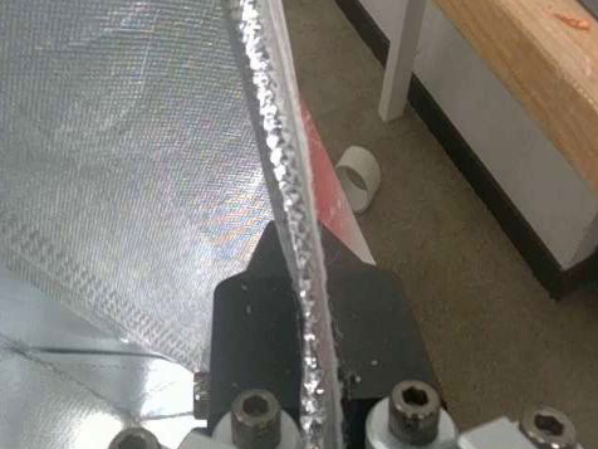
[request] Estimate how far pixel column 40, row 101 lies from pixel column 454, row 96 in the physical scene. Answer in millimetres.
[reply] 1265 mm
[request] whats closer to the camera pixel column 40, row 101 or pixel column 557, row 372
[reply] pixel column 40, row 101
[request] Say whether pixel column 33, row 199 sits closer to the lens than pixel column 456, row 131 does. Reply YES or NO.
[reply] YES
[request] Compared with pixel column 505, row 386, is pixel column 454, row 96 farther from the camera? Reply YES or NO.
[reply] YES
